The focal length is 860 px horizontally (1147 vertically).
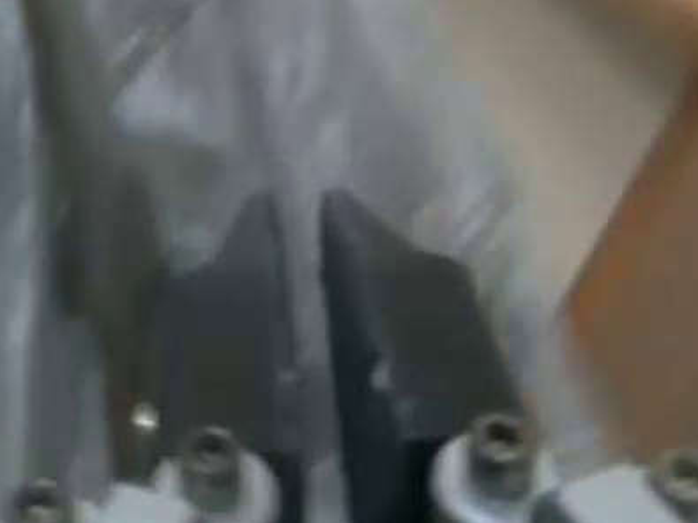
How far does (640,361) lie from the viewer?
1.493 ft

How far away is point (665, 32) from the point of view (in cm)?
32.9

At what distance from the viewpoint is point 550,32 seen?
0.37 meters

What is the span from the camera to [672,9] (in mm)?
322

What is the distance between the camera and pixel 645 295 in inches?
15.78

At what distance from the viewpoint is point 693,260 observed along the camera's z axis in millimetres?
417

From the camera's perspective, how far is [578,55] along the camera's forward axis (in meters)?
0.36

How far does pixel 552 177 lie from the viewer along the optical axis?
14.73 inches

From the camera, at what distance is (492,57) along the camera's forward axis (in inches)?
15.28
